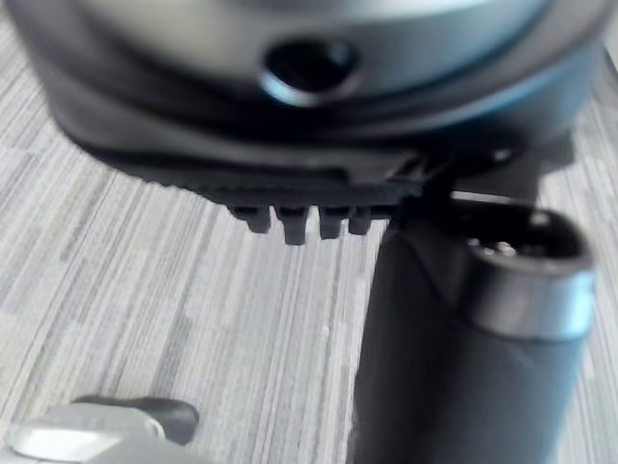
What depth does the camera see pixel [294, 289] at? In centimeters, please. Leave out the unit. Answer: 58.5
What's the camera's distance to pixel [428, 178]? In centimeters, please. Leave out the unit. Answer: 5.9
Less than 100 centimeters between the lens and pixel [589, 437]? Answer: Yes
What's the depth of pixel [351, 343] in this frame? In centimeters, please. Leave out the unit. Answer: 57.6
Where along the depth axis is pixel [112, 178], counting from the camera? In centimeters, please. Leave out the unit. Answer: 57.5
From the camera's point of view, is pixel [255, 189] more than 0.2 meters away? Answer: No
